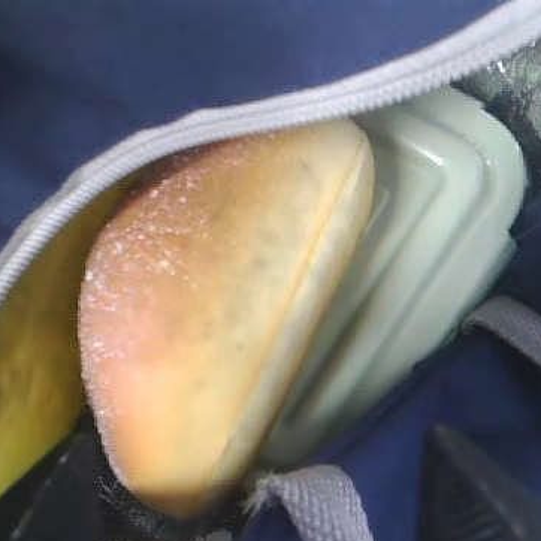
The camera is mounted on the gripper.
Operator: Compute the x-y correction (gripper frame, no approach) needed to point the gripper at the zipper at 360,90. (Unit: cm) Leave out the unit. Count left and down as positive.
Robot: -2.0, -5.8
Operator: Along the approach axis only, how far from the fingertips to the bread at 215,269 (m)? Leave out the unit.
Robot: 0.068
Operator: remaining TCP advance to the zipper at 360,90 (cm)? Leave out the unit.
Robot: 3.9
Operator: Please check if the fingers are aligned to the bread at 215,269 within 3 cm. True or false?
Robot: true
